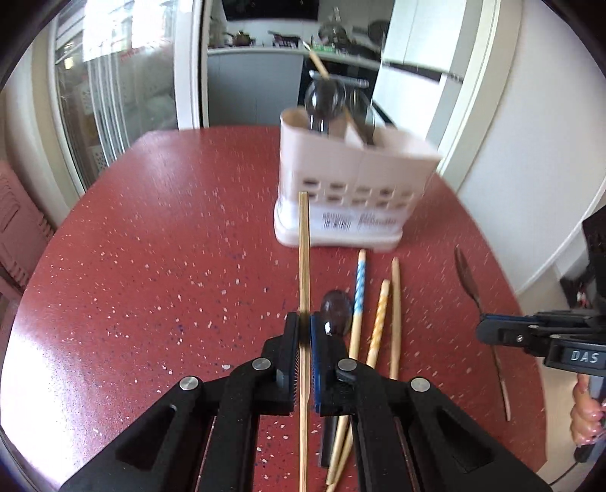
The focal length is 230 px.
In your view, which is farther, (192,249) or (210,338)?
(192,249)

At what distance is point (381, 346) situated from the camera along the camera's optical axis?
7.78 inches

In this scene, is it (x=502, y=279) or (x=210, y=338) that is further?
(x=502, y=279)

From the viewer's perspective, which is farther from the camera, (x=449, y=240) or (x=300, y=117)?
(x=449, y=240)

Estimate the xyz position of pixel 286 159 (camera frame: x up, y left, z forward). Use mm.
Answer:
(85, 16, 187)

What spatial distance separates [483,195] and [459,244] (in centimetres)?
35.6

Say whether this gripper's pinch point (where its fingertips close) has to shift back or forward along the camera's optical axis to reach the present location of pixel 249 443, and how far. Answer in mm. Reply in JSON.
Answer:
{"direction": "back", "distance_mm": 84}

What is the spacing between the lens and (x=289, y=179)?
200mm

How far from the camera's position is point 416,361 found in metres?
0.190

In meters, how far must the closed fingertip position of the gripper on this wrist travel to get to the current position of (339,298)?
0.096

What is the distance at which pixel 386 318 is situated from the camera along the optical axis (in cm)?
21.8

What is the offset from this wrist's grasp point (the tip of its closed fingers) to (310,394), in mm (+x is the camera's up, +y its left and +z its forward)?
(-46, -3, -8)

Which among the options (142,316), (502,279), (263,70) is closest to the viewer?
(142,316)

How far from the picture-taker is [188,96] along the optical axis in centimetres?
42.2

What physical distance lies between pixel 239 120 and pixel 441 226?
1.962 m

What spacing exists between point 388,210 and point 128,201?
0.372 metres

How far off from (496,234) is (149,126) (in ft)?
3.832

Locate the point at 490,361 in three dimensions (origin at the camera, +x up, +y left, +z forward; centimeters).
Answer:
(-12.1, -21.5, 18.9)

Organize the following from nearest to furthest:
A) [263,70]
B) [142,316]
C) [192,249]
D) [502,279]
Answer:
[142,316] → [192,249] → [502,279] → [263,70]

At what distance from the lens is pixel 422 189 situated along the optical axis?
0.205 m

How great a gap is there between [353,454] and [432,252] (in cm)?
26.3

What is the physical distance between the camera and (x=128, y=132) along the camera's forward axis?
1.683ft

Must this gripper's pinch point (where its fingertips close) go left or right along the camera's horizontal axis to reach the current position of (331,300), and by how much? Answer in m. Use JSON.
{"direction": "right", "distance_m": 0.025}

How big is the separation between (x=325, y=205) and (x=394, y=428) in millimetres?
197

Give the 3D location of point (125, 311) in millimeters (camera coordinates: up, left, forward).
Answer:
(-54, 184, 182)

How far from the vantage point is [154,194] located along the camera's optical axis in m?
0.298

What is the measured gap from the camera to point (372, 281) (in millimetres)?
244
